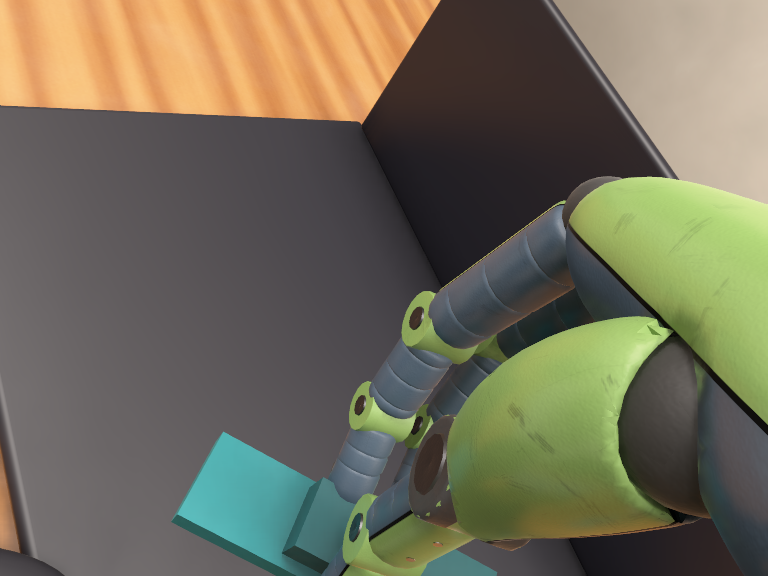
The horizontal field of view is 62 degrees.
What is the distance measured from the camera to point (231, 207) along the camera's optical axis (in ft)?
1.484

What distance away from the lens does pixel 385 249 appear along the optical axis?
504mm

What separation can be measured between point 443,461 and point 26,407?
27.9 centimetres

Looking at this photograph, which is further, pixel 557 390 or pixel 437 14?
pixel 437 14

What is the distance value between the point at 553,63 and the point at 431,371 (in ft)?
0.977

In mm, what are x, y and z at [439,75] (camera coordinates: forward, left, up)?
(481, -42, 160)

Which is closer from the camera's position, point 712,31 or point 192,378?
point 192,378

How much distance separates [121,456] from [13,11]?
1.150ft

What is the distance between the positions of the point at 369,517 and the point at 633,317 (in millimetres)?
87

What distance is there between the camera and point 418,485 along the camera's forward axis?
125 mm

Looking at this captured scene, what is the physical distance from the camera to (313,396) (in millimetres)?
404

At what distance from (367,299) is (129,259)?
0.540 feet

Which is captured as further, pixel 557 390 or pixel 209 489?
pixel 209 489

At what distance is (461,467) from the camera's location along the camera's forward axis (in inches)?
4.21

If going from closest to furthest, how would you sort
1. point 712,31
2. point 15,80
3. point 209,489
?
point 209,489 < point 15,80 < point 712,31

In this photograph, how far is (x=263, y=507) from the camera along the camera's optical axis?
0.181m

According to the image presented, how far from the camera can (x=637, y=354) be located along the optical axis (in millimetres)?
79

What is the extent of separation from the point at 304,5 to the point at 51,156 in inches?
13.83

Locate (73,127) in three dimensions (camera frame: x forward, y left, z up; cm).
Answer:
(42.4, 20.6, 10.6)

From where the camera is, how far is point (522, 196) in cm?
43.2

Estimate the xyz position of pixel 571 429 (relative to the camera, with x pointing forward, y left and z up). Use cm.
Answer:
(8.2, -2.4, -1.8)

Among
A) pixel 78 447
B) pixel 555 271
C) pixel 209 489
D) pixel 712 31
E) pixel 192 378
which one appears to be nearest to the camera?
pixel 555 271

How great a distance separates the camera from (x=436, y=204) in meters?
0.501
